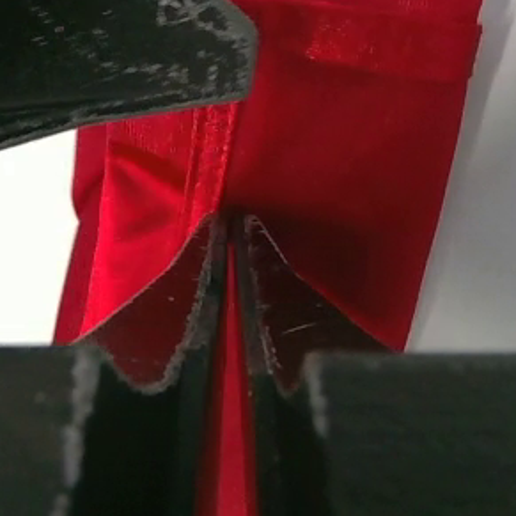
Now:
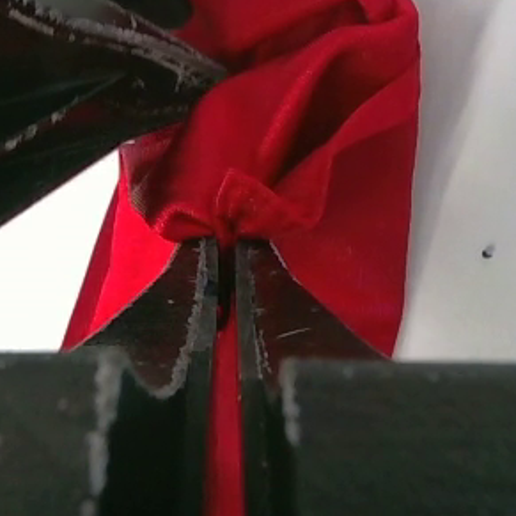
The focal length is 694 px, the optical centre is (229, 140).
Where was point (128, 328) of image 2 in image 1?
on the gripper
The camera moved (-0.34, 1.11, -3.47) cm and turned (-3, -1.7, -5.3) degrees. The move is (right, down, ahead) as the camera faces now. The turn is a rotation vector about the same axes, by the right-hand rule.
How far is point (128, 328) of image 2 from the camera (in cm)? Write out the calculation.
Same point in image 1: it moves with the camera, so can't triangulate
Estimated depth ~ 8.5 cm
